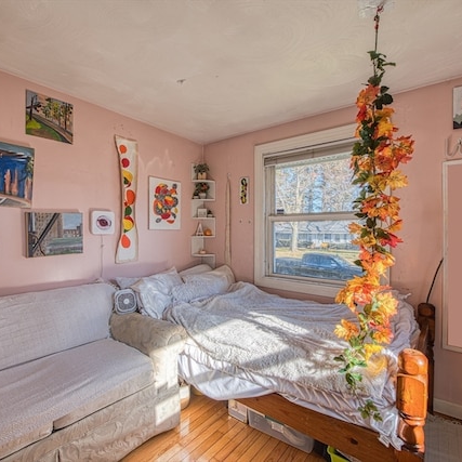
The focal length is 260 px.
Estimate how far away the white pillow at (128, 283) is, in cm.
245.3
